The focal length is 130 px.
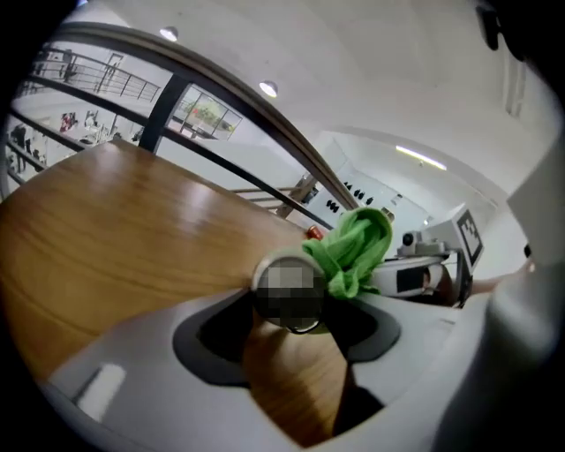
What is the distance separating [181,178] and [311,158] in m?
0.438

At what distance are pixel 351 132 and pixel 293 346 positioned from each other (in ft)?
9.249

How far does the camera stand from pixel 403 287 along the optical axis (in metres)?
0.081

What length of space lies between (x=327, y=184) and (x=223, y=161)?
1.501 ft

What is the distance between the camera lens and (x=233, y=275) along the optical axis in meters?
0.171

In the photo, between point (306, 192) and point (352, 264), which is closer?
point (352, 264)

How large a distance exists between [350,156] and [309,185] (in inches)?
88.12

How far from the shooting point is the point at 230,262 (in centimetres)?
18.6

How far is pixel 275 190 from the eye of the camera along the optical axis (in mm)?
542

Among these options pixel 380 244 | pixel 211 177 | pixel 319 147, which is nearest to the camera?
pixel 380 244

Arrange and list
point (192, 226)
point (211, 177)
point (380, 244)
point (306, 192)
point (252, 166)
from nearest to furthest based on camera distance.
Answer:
point (380, 244) < point (192, 226) < point (211, 177) < point (252, 166) < point (306, 192)

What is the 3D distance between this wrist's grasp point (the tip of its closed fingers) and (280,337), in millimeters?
95

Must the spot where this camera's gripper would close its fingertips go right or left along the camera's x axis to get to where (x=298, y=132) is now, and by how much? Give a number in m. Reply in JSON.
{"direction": "right", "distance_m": 0.038}

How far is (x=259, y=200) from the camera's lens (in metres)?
2.104

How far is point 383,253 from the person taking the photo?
0.085 meters

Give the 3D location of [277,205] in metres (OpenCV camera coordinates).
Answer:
(-0.138, -0.337, 2.310)

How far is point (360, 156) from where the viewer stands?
3.338m

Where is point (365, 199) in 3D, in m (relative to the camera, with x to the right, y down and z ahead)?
(2.168, -0.667, 3.273)

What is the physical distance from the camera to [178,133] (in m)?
0.283

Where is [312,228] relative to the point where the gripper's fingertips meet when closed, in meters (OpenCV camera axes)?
(0.113, -0.036, 0.464)

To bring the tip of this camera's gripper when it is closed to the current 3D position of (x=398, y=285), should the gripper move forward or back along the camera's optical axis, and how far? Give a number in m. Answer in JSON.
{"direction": "back", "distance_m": 0.027}

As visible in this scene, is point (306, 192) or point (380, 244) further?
point (306, 192)

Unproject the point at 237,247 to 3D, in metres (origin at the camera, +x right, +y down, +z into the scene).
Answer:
(-0.084, 0.040, 0.220)

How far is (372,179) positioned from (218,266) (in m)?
4.191

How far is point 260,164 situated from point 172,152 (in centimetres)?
119.5

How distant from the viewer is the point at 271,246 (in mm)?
299

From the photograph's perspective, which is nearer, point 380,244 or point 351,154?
point 380,244
